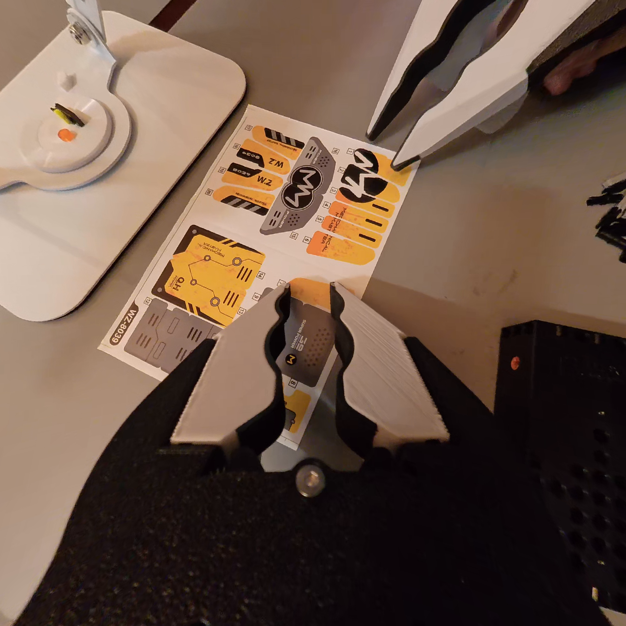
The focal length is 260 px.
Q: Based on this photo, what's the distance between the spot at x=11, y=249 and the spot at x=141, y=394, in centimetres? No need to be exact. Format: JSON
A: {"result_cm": 13}
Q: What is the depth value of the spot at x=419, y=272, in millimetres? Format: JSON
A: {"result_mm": 156}
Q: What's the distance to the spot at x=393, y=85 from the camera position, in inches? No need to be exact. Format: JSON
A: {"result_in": 6}
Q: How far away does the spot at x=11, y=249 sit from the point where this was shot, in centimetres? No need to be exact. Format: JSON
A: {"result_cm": 17}
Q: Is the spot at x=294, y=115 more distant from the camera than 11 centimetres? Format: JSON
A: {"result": true}
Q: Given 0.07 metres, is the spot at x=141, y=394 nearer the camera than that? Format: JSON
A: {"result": false}
